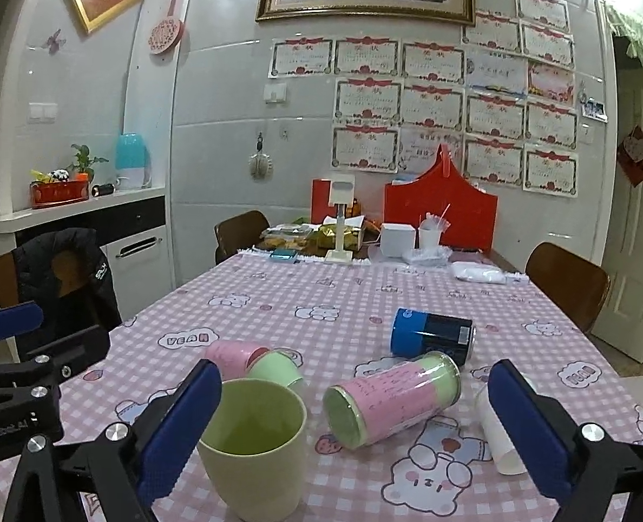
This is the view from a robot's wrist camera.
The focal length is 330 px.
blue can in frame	YES
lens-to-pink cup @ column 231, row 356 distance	358 mm
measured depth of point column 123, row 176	1420 mm
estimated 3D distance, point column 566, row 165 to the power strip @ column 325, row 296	no power strip in view
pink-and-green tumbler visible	YES
